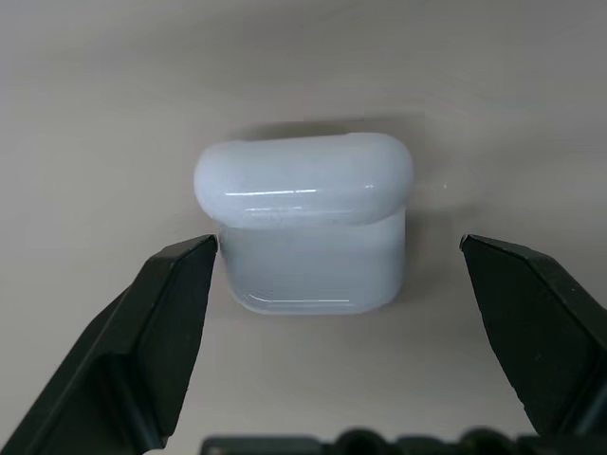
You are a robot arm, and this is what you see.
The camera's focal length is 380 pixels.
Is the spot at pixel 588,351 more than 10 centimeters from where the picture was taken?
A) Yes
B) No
B)
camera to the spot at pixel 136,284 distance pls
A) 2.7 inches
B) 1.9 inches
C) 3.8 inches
A)
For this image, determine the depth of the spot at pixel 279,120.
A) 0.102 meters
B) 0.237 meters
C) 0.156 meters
A)
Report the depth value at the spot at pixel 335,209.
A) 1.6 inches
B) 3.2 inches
B)
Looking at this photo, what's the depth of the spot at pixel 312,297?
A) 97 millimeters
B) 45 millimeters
A)
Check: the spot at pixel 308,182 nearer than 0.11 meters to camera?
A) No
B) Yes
B)
